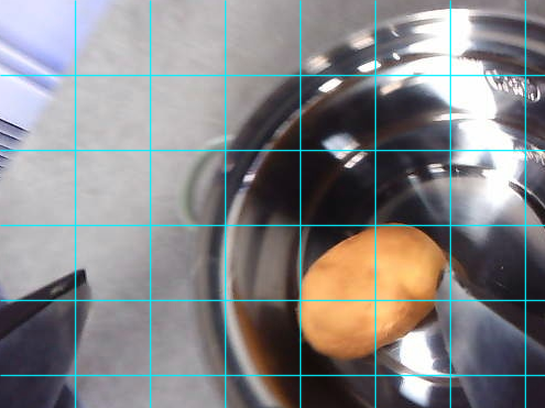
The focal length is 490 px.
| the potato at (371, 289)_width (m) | 0.059 |
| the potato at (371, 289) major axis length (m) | 0.089 |
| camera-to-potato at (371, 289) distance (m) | 0.257 |
